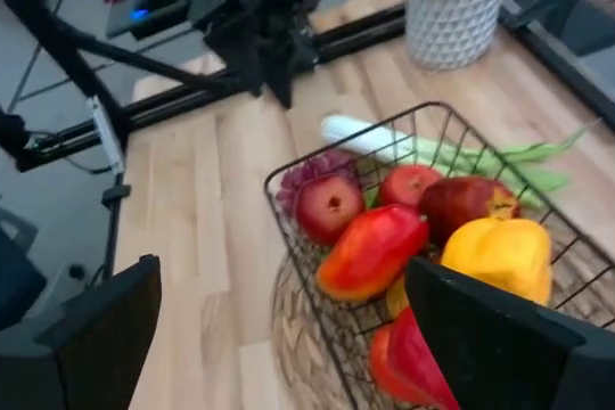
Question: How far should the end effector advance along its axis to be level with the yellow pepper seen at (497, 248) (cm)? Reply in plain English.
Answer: That'd be 14.7 centimetres.

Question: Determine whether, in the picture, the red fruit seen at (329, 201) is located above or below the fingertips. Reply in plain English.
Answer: In the picture, the red fruit seen at (329, 201) is above the fingertips.

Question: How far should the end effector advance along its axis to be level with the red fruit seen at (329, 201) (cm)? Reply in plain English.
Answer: That'd be 27.0 centimetres.

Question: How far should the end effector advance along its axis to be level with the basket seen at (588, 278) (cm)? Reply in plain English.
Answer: That'd be 24.4 centimetres.

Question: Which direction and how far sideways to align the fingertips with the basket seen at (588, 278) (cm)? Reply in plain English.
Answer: I'd say 34.5 centimetres to the right.

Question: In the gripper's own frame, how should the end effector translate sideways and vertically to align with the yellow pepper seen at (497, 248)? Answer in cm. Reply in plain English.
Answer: You'd move 16.8 centimetres to the right and 6.8 centimetres down.

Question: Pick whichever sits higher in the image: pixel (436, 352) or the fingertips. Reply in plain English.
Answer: In the image, the fingertips appear higher than pixel (436, 352).

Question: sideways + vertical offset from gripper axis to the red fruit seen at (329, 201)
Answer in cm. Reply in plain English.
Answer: In the gripper's frame, pointing the fingers straight at the red fruit seen at (329, 201) calls for a shift of 6.7 centimetres to the right and 7.5 centimetres down.

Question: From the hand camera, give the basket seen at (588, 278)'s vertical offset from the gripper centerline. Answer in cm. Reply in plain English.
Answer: Offset is 15.3 centimetres down.

